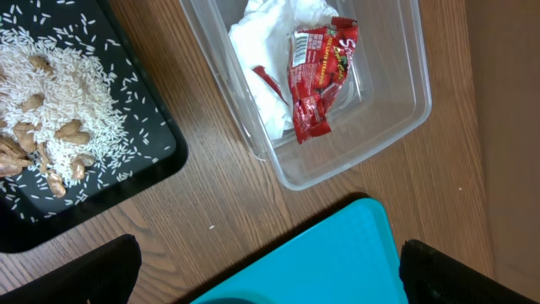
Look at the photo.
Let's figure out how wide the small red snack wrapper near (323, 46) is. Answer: about 6.0 cm
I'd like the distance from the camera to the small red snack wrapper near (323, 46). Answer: about 26.7 cm
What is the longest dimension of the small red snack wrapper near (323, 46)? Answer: about 11.2 cm
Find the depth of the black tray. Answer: about 27.4 cm
